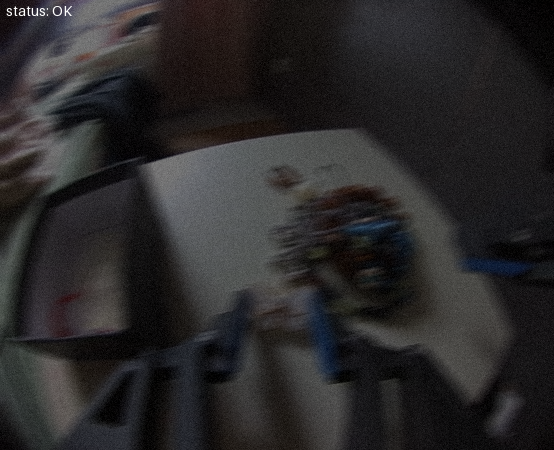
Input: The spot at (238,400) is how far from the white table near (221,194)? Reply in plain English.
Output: The vector from the white table near (221,194) to the spot at (238,400) has a length of 15.9 cm.
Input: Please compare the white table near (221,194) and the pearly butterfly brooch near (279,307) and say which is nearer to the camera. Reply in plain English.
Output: Weighing the white table near (221,194) against the pearly butterfly brooch near (279,307) for camera distance, the nearer is the pearly butterfly brooch.
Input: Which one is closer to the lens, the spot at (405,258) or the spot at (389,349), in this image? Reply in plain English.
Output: In the depth comparison of the spot at (405,258) and the spot at (389,349), the closer one is the spot at (389,349).
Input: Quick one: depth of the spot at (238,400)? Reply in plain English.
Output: From the viewpoint of this photo, the spot at (238,400) is 9.4 cm away.
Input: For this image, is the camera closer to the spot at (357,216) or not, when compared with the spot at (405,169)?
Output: yes
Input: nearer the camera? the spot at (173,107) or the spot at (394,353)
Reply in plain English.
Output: The spot at (173,107) and the spot at (394,353) differ in depth, and the closer of them is the spot at (394,353).
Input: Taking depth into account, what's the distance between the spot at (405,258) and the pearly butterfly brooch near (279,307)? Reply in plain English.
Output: The real-world distance between the spot at (405,258) and the pearly butterfly brooch near (279,307) is approximately 9.1 cm.
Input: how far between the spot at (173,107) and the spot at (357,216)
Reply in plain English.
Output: The spot at (357,216) lies at a distance from the spot at (173,107) of about 150.8 cm.
